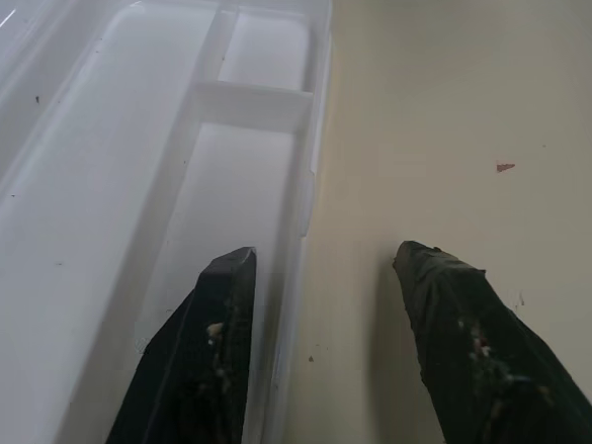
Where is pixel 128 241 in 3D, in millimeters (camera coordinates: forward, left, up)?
(105, 44, -5)

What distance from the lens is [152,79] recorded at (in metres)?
0.14

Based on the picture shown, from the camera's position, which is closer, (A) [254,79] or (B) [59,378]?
(B) [59,378]

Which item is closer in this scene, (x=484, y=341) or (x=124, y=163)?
(x=484, y=341)

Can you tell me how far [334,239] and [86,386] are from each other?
69mm

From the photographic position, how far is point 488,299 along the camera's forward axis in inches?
2.76

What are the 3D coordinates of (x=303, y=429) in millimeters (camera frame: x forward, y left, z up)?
(86, -2, -45)

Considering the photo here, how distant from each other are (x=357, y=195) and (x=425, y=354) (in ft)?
0.16

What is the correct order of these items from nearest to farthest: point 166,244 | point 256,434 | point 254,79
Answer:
point 256,434 < point 166,244 < point 254,79

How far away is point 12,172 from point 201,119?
0.185 feet

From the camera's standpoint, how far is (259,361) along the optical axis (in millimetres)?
93

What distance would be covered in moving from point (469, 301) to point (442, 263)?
0.052ft

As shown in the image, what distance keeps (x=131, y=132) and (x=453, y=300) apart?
10.4cm

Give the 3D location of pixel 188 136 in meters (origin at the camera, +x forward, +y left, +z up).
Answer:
(0.123, 0.033, 0.026)

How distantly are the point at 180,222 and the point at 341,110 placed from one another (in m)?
0.06

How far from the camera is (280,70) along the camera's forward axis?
5.59 inches

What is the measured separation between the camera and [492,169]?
125mm

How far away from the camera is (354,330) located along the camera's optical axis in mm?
97

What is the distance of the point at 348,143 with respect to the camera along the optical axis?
4.89 inches

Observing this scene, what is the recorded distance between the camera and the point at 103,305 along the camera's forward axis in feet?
0.32

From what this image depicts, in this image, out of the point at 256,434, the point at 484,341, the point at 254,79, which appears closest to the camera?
the point at 484,341

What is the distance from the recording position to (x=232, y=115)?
0.13 metres

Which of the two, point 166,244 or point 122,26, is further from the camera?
point 122,26
